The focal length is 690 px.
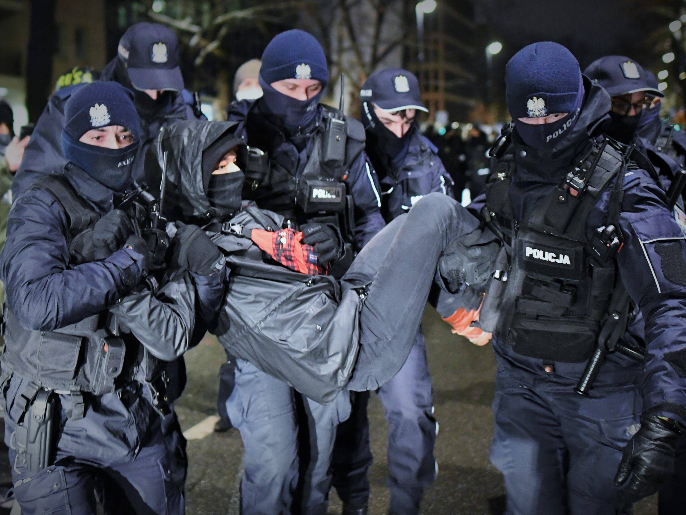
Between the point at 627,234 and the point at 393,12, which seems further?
the point at 393,12

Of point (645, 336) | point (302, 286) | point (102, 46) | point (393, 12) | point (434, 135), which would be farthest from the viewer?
point (102, 46)

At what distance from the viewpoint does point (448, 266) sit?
2798 mm

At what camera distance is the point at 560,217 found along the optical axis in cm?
245

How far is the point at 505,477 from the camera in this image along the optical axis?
2.75 metres

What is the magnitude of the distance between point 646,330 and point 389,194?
84.5 inches

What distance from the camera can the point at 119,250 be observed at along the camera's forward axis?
252 cm

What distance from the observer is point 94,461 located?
2.65m

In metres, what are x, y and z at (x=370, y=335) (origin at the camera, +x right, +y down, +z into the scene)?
(0.11, 0.31, 2.80)

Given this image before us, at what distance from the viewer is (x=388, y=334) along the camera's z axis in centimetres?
279

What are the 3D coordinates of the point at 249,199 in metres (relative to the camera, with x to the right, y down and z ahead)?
(-0.45, -0.28, 3.30)

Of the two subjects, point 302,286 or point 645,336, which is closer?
point 645,336

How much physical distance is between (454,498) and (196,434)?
6.28 ft

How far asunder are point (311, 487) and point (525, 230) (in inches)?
61.5

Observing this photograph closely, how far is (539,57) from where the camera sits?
2.45 m

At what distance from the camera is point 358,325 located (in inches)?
110

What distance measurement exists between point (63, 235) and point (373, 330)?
1.24 metres

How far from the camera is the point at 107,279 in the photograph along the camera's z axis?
2.40 m

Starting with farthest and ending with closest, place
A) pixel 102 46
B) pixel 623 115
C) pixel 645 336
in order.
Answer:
pixel 102 46 > pixel 623 115 > pixel 645 336

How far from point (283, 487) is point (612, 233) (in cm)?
171

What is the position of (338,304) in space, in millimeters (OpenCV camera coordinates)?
(-20, 193, 2826)

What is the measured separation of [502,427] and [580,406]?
0.35m

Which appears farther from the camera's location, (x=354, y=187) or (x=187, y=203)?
(x=354, y=187)
